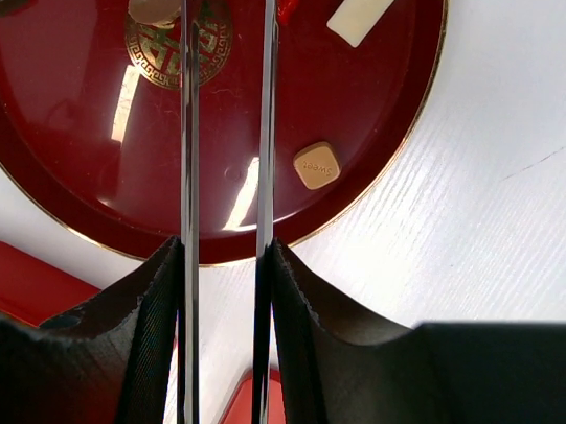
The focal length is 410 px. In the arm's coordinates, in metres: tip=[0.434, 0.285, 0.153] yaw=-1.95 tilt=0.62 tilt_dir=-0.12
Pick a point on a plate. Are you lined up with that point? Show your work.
Plate: at (67, 84)
Spot straight below the gripper: (262, 170)
Gap right in the picture ≈ -0.134 m
Gap up in the picture ≈ 0.052 m
Picture right, in the arm's axes = (cos(yaw), sin(yaw)) = (cos(-1.95), sin(-1.95)) = (-0.370, -0.929)
Picture up, in the arm's axes = (-sin(yaw), cos(yaw)) = (0.929, -0.370)
Move = gap right · picture right + gap up · picture up = -0.134 · (-0.370, -0.929) + 0.052 · (0.929, -0.370) = (0.098, 0.105) m
New position = tip + move = (0.434, 0.285) + (0.098, 0.105) = (0.532, 0.390) m
Length of the move = √(0.098² + 0.105²) = 0.144 m
Lined up (within 0.02 m)? 0.144 ≥ 0.02, so no
